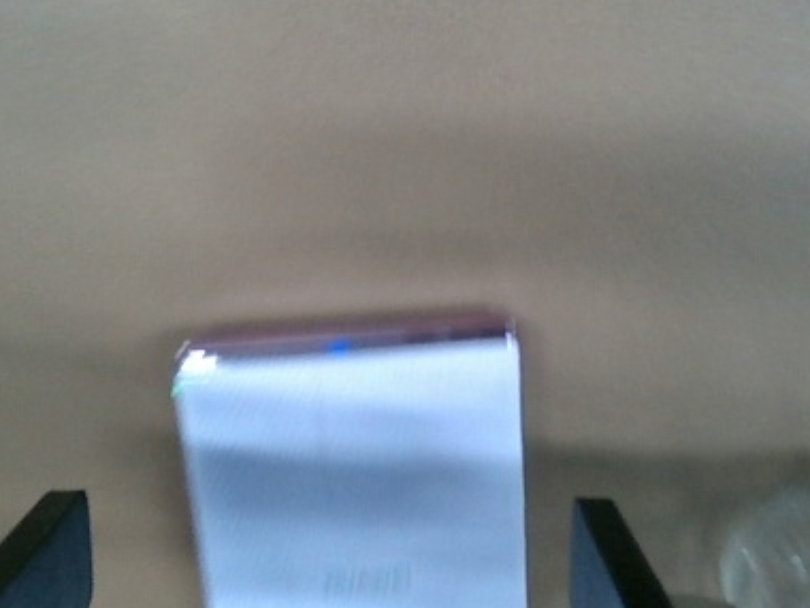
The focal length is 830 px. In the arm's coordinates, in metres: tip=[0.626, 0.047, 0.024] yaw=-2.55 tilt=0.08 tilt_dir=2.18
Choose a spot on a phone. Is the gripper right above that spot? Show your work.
Phone: pixel (357, 468)
Spot straight below the gripper: (343, 469)
Error right in the picture ≈ 0.003 m
Error up in the picture ≈ 0.001 m
Picture right, in the arm's axes = (cos(yaw), sin(yaw)) = (cos(-2.55), sin(-2.55)) = (-0.830, -0.558)
Picture up, in the arm's axes = (-sin(yaw), cos(yaw)) = (0.558, -0.830)
Move = error right · picture right + error up · picture up = 0.003 · (-0.830, -0.558) + 0.001 · (0.558, -0.830) = (-0.002, -0.003) m
Goal = tip + move = (0.626, 0.047) + (-0.002, -0.003) = (0.624, 0.044) m
Distance to move = √((-0.002)² + (-0.003)²) = 0.004 m
Lined up (within 0.02 m)? 0.004 < 0.02, so yes
